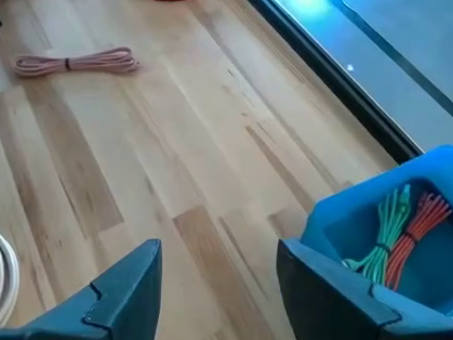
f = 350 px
L/R offset from the fingertips to the blue bin near (413, 231): right: 212 millimeters
the blue bin near (413, 231) forward distance from tips along the tool axis: 220 millimeters
